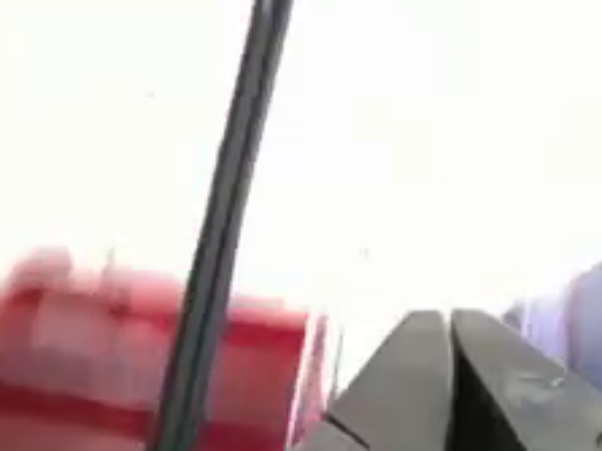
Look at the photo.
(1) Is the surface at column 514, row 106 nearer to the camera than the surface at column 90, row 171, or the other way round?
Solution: The surface at column 514, row 106.
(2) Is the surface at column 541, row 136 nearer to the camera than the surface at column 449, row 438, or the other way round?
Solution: The surface at column 449, row 438.
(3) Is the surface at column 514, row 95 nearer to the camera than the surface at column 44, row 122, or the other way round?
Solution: The surface at column 514, row 95.
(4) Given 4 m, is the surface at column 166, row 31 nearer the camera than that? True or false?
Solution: True.
